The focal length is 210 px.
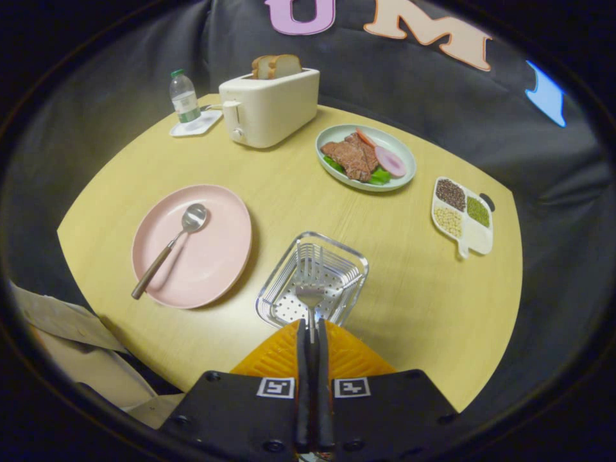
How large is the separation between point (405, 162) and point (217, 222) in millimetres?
381

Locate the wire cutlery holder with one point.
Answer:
(285, 277)

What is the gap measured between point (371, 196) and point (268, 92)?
27.6 cm

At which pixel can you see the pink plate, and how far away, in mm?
[215, 256], 282 mm

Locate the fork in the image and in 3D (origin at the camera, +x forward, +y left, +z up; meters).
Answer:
(310, 283), at (0.178, -0.002, -0.052)

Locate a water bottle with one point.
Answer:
[183, 95]

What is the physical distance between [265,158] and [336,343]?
389 millimetres

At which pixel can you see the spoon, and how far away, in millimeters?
[172, 244], 272 millimeters

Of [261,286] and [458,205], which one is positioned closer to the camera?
[261,286]

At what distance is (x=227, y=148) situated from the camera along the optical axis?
406 mm

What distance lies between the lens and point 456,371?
20.1cm

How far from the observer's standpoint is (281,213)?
330mm

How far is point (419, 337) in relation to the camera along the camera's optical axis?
239 millimetres

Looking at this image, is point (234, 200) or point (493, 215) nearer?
point (234, 200)

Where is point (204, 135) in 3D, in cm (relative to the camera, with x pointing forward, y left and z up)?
(43.5, 26.5, 28.2)

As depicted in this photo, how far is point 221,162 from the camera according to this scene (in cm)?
38.5

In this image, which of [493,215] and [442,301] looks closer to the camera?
[442,301]

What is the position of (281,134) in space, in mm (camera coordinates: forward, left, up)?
(382, 55, 225)

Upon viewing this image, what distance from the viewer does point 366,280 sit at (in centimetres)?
28.2

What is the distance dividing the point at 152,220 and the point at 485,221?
62.2 centimetres

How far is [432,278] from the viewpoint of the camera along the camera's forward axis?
283 mm

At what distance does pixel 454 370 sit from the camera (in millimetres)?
203
